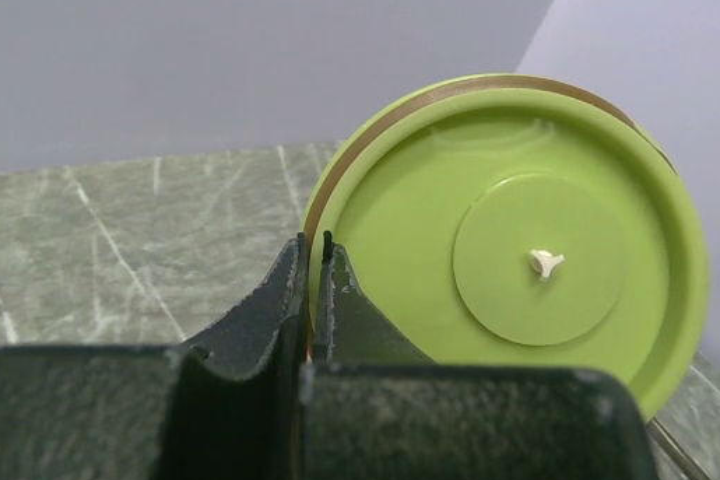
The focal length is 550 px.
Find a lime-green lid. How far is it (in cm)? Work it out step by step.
Pixel: (509, 217)
Opposite edges: (323, 176), (706, 276)
Size in pixels = √((706 - 323)² + (276 - 176)²) = 396 px
Physical size ≈ 10.9 cm
Depth = focal length × physical size / size in pixels = 550 × 10.9 / 396 = 15.1 cm
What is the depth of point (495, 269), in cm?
14.9
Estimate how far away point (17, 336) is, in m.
0.40
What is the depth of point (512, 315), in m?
0.15
